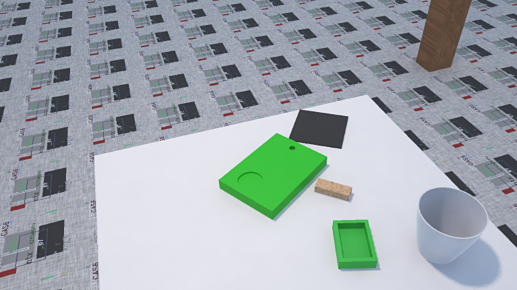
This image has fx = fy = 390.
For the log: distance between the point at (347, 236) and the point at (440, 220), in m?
about 0.141 m

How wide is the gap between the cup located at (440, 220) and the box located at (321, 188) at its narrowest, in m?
about 0.116 m

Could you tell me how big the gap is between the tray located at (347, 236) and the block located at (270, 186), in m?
about 0.083 m

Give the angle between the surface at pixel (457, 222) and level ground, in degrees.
about 77 degrees

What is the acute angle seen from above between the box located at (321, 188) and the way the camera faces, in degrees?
about 63 degrees

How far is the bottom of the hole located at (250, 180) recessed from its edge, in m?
about 0.003 m

